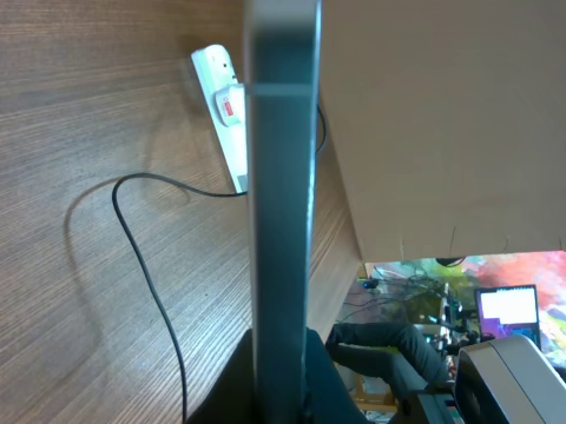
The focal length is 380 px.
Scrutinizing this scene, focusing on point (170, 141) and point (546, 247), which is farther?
point (546, 247)

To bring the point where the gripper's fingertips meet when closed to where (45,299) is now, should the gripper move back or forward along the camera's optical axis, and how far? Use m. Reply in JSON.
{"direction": "forward", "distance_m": 0.214}

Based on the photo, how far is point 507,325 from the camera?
7.531 ft

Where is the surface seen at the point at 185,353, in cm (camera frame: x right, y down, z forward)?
(-11.2, 16.3, 43.8)

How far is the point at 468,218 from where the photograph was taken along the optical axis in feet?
2.820

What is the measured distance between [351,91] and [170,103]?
1.588 ft

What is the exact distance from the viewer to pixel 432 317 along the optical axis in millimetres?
2184

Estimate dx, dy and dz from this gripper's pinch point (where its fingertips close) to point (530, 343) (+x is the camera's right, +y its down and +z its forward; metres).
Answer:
(0.086, 0.011, 0.035)

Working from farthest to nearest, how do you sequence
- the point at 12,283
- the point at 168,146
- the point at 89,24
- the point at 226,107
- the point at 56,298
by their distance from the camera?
the point at 226,107
the point at 168,146
the point at 89,24
the point at 56,298
the point at 12,283

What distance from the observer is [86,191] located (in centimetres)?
35.1

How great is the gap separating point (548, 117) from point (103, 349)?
811 millimetres

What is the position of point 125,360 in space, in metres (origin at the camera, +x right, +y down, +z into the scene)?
(-0.153, 0.145, 0.369)

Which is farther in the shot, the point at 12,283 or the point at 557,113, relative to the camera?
the point at 557,113

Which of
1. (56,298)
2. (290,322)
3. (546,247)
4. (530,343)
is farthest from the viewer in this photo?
(546,247)

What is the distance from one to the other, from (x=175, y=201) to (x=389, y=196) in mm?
598

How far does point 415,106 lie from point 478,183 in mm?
213

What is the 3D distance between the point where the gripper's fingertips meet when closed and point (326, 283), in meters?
0.718

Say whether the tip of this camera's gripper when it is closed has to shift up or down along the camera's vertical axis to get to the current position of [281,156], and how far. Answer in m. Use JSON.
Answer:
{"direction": "up", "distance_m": 0.042}

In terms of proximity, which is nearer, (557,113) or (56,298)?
(56,298)

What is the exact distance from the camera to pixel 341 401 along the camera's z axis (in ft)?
0.198

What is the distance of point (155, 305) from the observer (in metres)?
0.407

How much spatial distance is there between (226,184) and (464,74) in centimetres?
51.7

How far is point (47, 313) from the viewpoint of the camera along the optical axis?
0.310 m

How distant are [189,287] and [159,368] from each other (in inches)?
3.65

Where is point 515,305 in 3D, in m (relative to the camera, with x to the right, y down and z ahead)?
(1.392, 0.560, 2.266)

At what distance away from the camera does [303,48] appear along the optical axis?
4.7 cm

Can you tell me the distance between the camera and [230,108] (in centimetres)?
48.5
